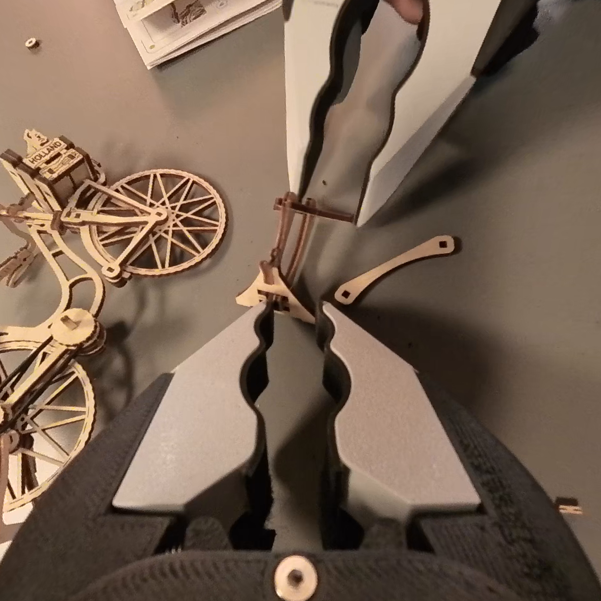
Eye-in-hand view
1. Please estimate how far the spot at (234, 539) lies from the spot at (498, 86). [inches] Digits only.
9.6
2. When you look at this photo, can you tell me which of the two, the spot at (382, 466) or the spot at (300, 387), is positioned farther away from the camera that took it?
spot at (300, 387)
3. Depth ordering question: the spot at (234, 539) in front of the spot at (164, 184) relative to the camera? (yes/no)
yes
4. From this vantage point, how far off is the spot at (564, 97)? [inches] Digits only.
7.1
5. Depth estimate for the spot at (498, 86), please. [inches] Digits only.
7.5
